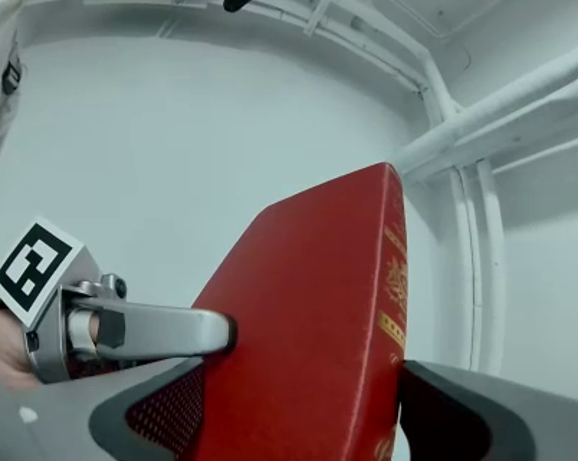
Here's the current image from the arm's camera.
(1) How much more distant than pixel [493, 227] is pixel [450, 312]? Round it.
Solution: 31 centimeters, approximately.
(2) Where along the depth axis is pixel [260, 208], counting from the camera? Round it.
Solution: I'd estimate 102 centimeters.
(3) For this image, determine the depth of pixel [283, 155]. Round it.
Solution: It's 114 centimeters away.
